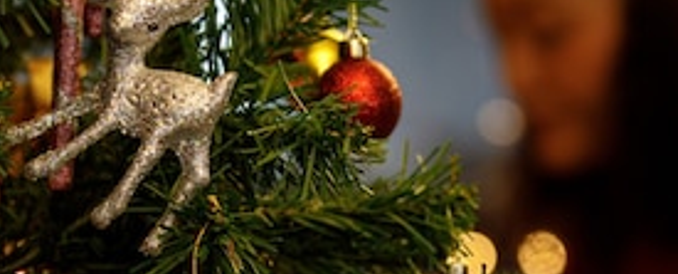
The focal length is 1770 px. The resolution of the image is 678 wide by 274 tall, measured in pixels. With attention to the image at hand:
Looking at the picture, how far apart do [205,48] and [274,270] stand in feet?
0.33

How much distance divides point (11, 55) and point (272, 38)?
15cm

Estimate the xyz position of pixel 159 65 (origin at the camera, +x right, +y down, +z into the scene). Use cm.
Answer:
(-7, -3, 74)

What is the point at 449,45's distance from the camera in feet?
11.1

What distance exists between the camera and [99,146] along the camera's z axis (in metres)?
0.73

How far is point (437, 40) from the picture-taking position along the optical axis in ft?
11.1

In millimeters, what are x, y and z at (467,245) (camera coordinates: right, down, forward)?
(52, 44, 716)

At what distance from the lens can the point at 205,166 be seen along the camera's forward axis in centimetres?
64

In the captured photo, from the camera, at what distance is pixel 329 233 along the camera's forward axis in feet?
2.23

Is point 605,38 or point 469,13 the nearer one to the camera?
point 605,38

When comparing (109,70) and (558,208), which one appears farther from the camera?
(558,208)

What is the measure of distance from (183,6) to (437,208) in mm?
128

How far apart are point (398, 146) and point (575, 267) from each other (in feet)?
5.49

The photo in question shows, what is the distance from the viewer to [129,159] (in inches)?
28.0

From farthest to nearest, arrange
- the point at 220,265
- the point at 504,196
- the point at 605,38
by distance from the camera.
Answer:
the point at 504,196 → the point at 605,38 → the point at 220,265

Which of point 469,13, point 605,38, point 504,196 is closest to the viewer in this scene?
point 605,38

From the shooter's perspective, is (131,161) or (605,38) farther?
(605,38)

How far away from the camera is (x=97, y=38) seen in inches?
30.8

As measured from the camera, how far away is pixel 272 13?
2.36 ft

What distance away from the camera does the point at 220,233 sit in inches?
24.9

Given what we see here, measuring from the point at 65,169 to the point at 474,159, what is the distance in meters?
2.62

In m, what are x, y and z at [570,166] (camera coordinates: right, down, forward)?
(0.22, 0.03, 1.68)

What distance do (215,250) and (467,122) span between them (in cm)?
276
